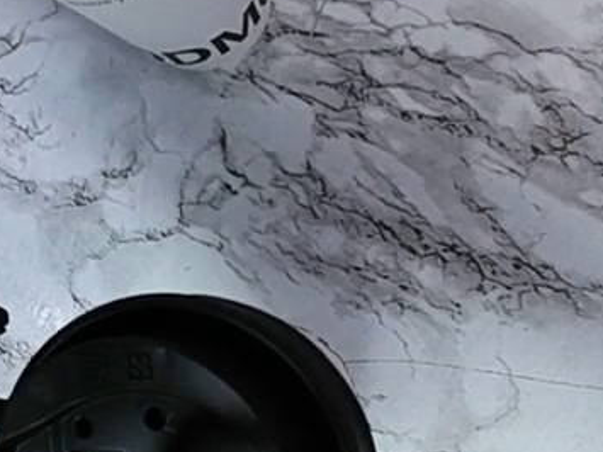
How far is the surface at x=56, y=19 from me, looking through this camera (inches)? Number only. 10.6
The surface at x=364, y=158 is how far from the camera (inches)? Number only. 9.1
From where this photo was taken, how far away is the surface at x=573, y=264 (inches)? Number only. 8.3
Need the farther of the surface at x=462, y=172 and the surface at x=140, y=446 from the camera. surface at x=462, y=172
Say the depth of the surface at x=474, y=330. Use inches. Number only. 8.5
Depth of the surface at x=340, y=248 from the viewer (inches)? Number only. 9.0
